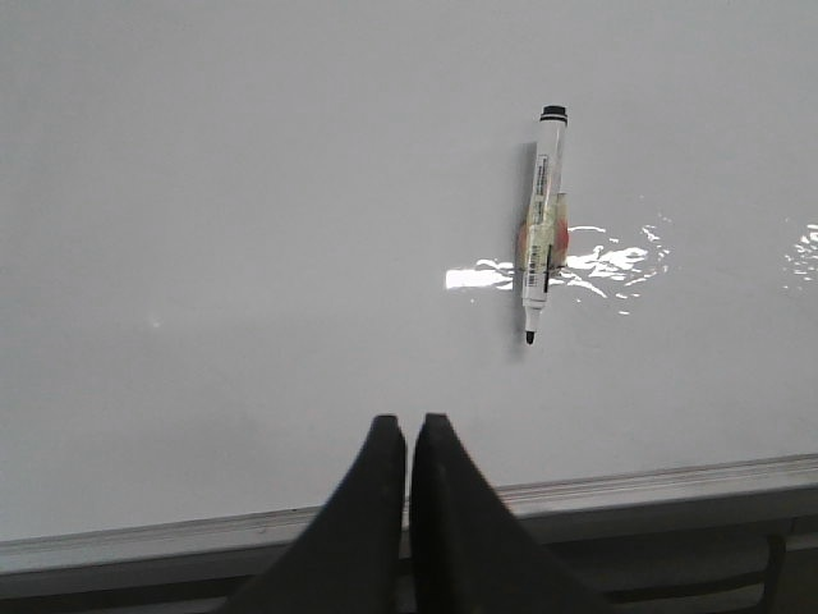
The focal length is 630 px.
Operator: How far does the arm still need to advance before the fingertips are even with the marker seen at <542, 230> in centimeters? Digits only.
Robot: 24.7
Operator: How far to the left or right of where the gripper is pointing is the marker seen at <542, 230> in centimeters? Digits only. Count right as positive.
Robot: 7.9
